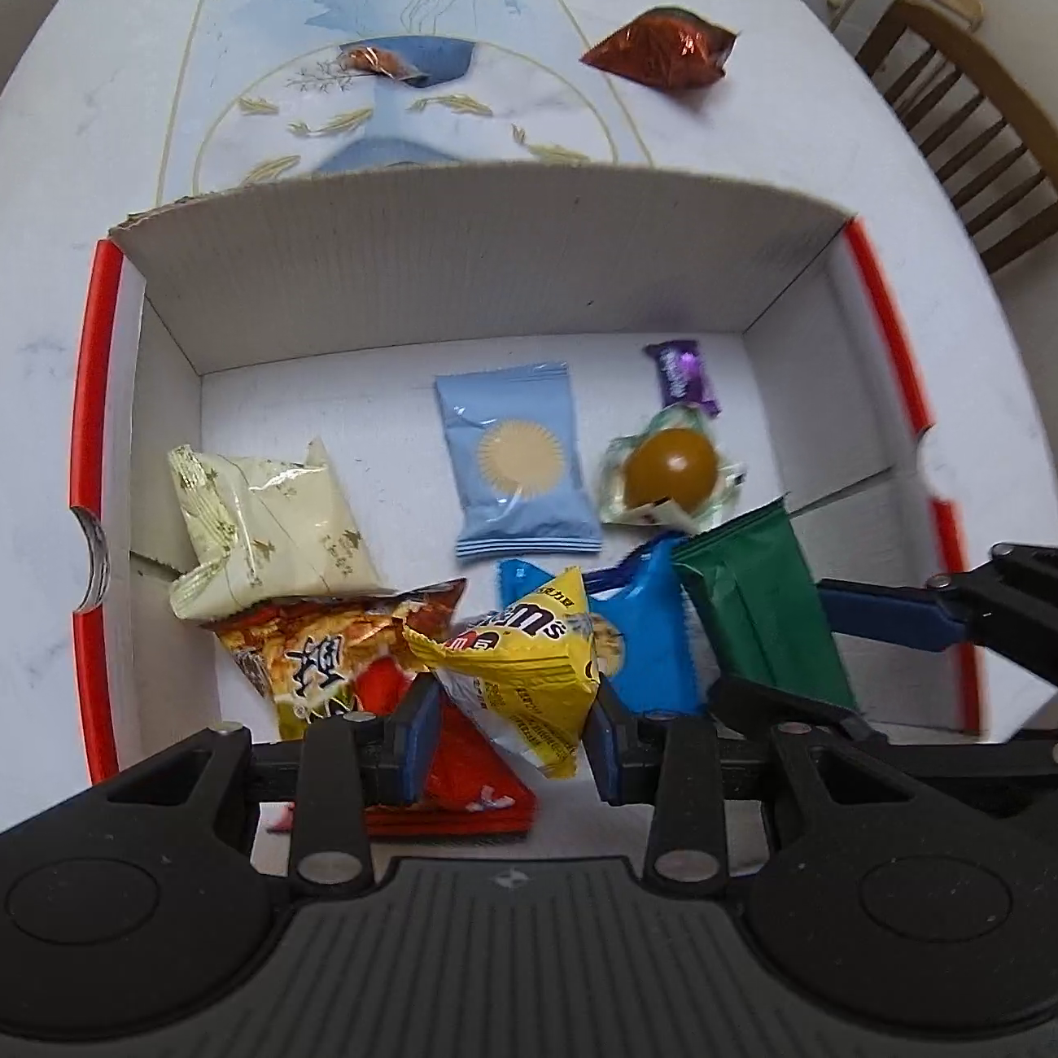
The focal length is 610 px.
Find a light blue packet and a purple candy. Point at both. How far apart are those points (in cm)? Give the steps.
Light blue packet: pixel (509, 424), depth: about 25.2 cm
Purple candy: pixel (685, 383), depth: about 27.6 cm
Gap in the image plane: about 8.8 cm
Depth gap = 27.6 - 25.2 = 2.4 cm
Total distance = sqrt(gap in the image plane^2 + depth gap^2) = sqrt(8.8^2 + 2.4^2) = 9.1 cm
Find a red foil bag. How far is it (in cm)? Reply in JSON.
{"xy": [671, 49], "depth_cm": 29.4}
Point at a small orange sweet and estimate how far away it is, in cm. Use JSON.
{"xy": [676, 465], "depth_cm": 24.7}
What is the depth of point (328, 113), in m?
0.29
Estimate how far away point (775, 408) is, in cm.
27.9
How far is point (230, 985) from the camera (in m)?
0.04
